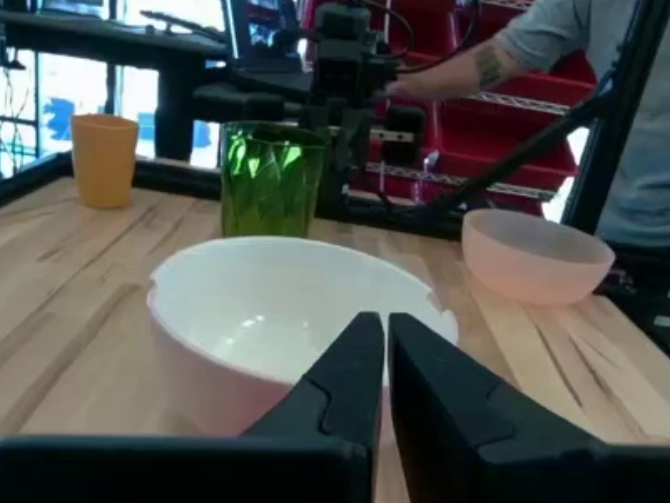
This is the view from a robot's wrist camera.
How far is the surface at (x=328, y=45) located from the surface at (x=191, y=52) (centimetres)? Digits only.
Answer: 58.7
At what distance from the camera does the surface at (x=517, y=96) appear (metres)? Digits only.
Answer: 2.385
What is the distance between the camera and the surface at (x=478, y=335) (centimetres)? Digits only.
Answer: 51.8
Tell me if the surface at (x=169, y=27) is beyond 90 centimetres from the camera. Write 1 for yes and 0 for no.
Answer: 1
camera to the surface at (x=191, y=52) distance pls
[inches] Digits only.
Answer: 41.2
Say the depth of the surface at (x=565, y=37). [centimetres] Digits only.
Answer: 92.5
